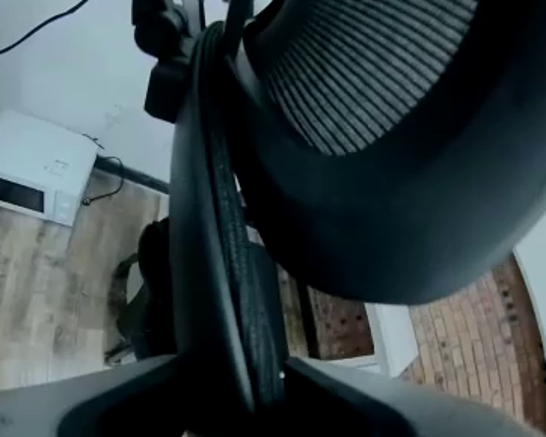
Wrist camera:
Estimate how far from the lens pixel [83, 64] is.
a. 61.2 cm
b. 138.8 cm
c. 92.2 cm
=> a
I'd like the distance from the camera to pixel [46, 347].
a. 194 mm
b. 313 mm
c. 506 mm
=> c
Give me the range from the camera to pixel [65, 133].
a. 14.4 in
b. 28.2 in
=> b
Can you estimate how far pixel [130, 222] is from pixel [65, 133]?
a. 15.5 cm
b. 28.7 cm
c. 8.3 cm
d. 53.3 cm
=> d
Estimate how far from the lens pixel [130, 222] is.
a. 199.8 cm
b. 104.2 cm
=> b
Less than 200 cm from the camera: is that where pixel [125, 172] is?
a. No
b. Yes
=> b
